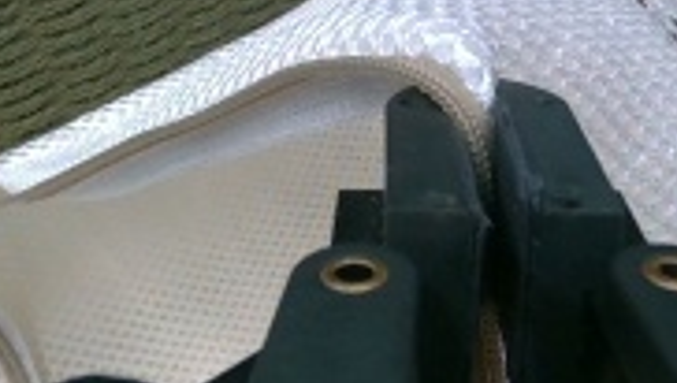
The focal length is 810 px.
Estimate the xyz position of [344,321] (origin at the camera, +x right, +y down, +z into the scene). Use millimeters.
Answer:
(1, 11, 68)

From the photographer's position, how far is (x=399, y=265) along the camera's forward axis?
7.5 cm

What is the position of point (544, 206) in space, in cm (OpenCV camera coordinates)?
(2.0, 0.1, 7.7)

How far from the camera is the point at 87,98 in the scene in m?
0.33

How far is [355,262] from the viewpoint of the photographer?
0.08 m

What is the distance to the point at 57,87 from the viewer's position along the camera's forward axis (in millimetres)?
318

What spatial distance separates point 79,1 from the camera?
29.4cm

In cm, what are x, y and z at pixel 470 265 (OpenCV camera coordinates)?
(1.3, 0.7, 8.0)

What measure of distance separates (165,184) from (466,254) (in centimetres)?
11.6

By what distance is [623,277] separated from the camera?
71 millimetres

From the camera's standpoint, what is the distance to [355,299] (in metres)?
0.07

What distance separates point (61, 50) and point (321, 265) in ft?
0.85

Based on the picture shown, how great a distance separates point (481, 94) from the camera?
0.12m

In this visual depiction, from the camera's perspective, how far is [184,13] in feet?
1.07
